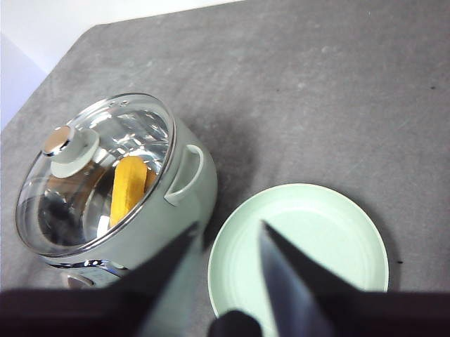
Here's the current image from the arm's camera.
(1) With x growing to the right, is centre_x minus the corn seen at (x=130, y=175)'s x less than zero?
Solution: no
(2) If the corn were pushed a little toward the right edge of the frame, would it get farther from the centre?
Solution: no
(3) Splitting the image down the middle, would the right piece hold less or more of the plate seen at (x=314, y=217) than the left piece?
Solution: more
